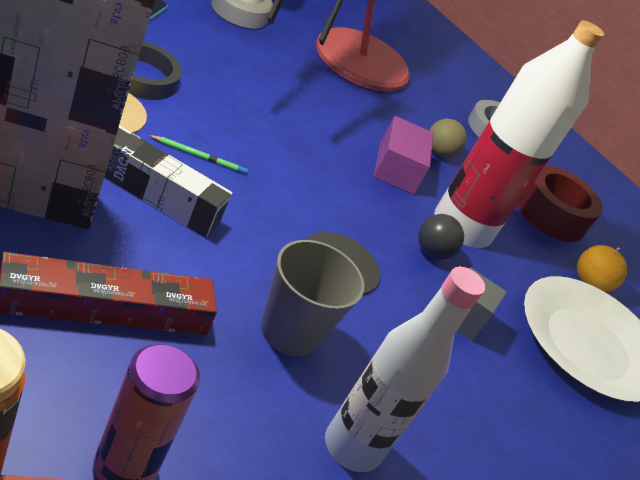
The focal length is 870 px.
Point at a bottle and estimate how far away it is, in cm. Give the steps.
Position in the image: (401, 376)
Opposite edges: (378, 349), (436, 387)
Size in pixels = √((436 − 378)² + (387 − 349)²) = 69 px
Real size ≈ 5.9 cm
Depth = focal length × real size / size in pixels = 870 × 5.9 / 69 = 74.4 cm
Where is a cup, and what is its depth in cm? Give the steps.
Position in the image: (317, 281)
Opposite edges: (299, 355), (328, 245)
Size in pixels = √((328 − 299)² + (355 − 245)²) = 114 px
Real size ≈ 11.5 cm
Depth = focal length × real size / size in pixels = 870 × 11.5 / 114 = 87.8 cm
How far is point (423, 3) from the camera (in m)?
1.681
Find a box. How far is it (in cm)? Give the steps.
Position in the image: (166, 183)
Opposite edges: (151, 205), (177, 160)
Size in pixels = √((177 − 151)² + (205 − 160)²) = 52 px
Real size ≈ 5.8 cm
Depth = focal length × real size / size in pixels = 870 × 5.8 / 52 = 97.0 cm
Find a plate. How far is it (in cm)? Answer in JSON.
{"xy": [587, 334], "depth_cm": 109.1}
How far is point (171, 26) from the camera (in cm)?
126.2
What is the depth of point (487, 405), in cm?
93.6
